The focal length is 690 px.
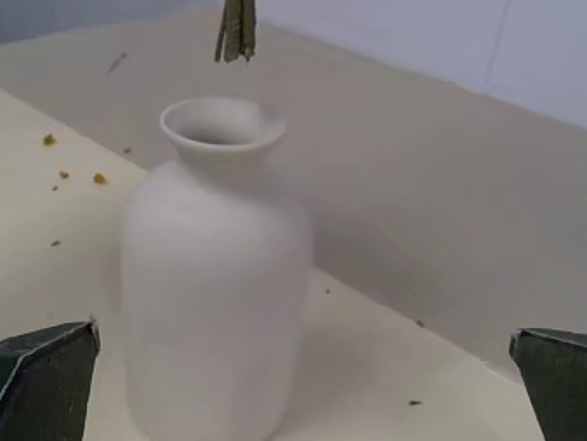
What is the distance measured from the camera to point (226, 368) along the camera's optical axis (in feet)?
0.88

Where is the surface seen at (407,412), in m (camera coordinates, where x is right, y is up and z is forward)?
(0.056, -0.095, 0.338)

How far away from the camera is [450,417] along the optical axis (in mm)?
338

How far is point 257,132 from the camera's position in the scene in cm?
26.2

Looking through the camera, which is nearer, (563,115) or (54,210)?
(54,210)

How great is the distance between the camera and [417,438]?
323 millimetres

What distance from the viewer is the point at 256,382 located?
10.94 inches

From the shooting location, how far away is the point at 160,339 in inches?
10.42

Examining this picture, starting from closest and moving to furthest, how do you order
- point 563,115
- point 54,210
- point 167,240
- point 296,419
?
point 167,240 < point 296,419 < point 54,210 < point 563,115

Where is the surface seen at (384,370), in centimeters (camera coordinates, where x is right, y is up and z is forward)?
(4.8, -7.9, 36.1)

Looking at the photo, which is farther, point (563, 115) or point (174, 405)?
point (563, 115)

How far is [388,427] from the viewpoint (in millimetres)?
326

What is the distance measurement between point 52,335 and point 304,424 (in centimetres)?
25.1

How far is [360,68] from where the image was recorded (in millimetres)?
816

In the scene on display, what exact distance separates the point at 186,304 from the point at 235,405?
5.4cm

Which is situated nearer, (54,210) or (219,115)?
(219,115)

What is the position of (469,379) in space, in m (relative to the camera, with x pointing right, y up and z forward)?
(0.094, -0.085, 0.366)

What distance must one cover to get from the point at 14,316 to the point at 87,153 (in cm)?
21.5

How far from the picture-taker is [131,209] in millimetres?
264

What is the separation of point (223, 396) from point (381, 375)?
11.2cm

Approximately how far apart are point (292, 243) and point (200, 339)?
0.05 meters

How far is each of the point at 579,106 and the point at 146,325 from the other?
56.0 centimetres

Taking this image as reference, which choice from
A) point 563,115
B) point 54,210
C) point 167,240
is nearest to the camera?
point 167,240
